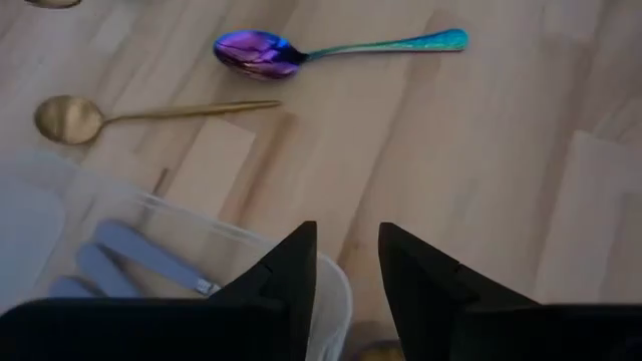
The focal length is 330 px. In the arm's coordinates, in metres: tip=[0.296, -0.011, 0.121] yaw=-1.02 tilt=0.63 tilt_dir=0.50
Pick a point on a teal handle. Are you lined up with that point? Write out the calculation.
Teal handle: at (331, 50)
Spot straight below the gripper: (331, 260)
Offset right in the image ~ 0.000 m
Offset up in the image ~ 0.169 m
Image right, in the arm's axes = (cos(yaw), sin(yaw)) = (cos(-1.02), sin(-1.02)) = (0.523, -0.852)
Image up, in the arm's axes = (-sin(yaw), cos(yaw)) = (0.852, 0.523)
Move = offset right * image right + offset up * image up = 0.000 * (0.523, -0.852) + 0.169 * (0.852, 0.523) = (0.144, 0.088) m
Target = tip + move = (0.296, -0.011) + (0.144, 0.088) = (0.440, 0.077) m
Length of the move = sqrt(0.144**2 + 0.088**2) = 0.169 m
Lined up (within 0.02 m)? 0.169 >= 0.02, so no
